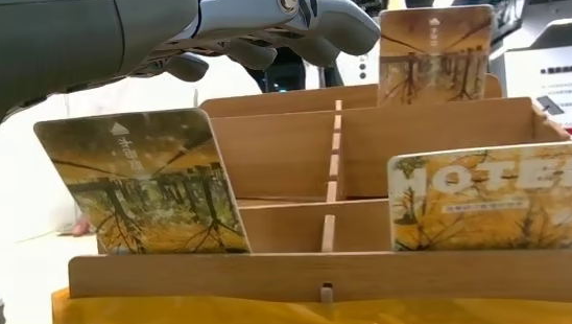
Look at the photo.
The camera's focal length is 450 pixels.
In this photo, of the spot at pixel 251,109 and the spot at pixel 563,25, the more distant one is the spot at pixel 563,25.
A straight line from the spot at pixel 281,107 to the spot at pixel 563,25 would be seven hundred seventy-seven centimetres long.
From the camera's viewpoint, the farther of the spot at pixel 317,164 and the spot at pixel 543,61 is the spot at pixel 543,61.
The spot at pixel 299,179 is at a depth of twenty-eight centimetres.
